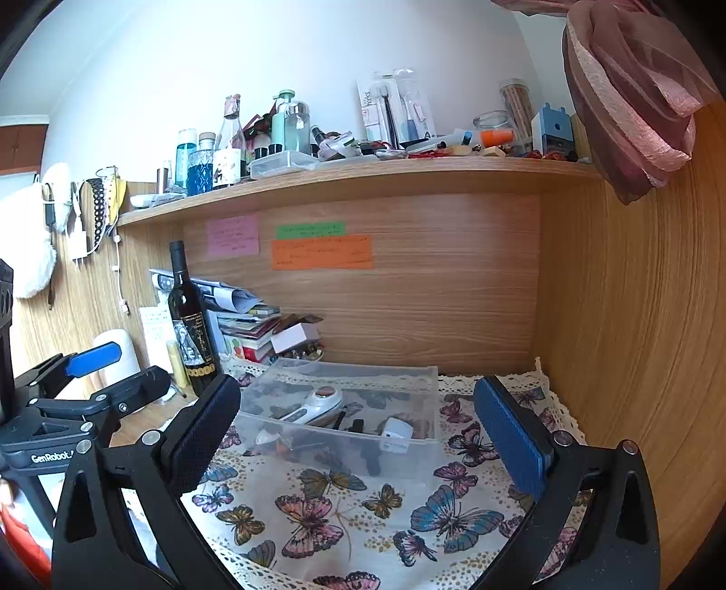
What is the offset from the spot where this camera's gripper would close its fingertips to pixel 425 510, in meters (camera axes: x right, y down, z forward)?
(0.072, 0.182, 0.097)

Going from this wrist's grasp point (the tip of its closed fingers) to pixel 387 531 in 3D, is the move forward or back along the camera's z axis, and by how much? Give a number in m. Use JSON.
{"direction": "forward", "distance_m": 0.076}

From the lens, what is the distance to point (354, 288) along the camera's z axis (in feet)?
1.74

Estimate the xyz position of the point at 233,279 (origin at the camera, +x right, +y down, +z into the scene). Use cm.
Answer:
(-27.5, -4.9, 59.0)

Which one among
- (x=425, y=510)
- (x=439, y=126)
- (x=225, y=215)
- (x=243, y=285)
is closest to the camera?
(x=425, y=510)

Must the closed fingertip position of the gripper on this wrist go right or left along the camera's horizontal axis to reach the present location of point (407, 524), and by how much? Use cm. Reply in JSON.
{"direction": "right", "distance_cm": 5.0}

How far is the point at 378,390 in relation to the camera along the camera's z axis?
1.521ft

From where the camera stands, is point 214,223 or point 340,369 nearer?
point 340,369

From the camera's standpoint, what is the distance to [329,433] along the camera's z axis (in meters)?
0.27

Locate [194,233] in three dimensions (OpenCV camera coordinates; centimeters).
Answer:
(-39.0, -16.4, 58.3)

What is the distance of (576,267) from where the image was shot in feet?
0.95

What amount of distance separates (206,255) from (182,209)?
269mm

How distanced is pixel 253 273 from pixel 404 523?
53.0cm

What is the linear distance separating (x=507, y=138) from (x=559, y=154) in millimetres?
64

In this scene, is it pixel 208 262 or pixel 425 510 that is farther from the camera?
pixel 208 262

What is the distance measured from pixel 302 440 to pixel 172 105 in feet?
2.82

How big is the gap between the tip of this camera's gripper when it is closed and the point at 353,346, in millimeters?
433

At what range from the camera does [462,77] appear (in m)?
0.38

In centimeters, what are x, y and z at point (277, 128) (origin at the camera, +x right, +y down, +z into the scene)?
(-13.6, -29.8, 40.6)

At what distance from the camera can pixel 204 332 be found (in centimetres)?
43.8

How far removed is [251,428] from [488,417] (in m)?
0.30

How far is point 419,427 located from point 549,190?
1.340ft

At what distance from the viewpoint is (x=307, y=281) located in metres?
0.55

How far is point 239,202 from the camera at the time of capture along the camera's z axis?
1.228ft

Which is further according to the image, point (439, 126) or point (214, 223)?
point (214, 223)

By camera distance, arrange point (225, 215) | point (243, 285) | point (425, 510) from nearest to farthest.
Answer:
point (425, 510), point (225, 215), point (243, 285)

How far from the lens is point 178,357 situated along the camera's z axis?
0.47m
